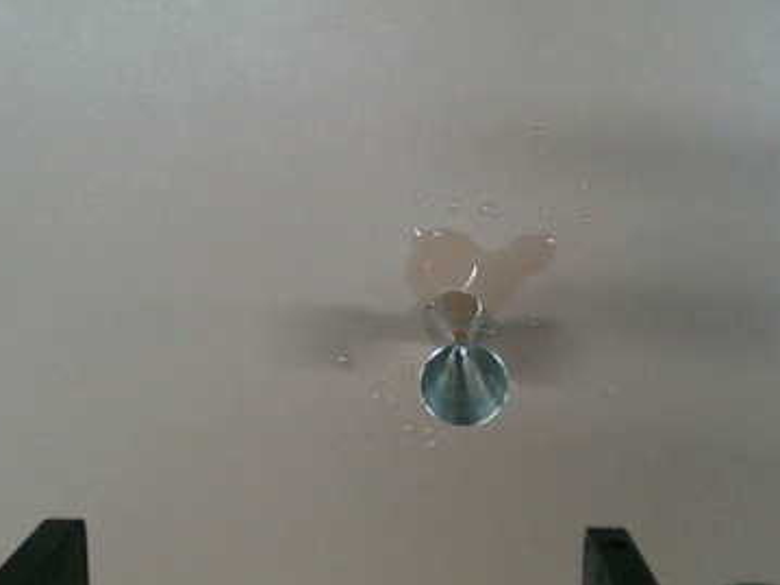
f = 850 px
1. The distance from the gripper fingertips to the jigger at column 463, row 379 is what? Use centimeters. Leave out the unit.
29.6
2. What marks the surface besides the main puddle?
Small clear droplets are scattered across the surface.
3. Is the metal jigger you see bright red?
No, it's silver.
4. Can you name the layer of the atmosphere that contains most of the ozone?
The stratosphere.
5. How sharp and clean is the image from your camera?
Somewhat soft and grainy.
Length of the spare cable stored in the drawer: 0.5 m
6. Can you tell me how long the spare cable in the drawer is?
0.5 m
